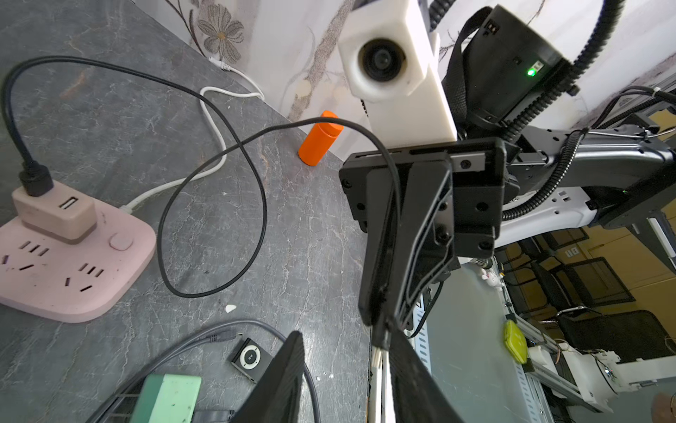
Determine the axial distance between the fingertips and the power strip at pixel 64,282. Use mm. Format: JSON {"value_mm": 93}
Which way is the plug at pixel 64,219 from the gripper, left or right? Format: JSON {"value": "left"}
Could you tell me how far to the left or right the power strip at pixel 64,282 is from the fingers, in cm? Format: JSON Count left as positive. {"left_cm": 24.1}
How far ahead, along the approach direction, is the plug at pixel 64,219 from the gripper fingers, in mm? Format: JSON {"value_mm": 106}
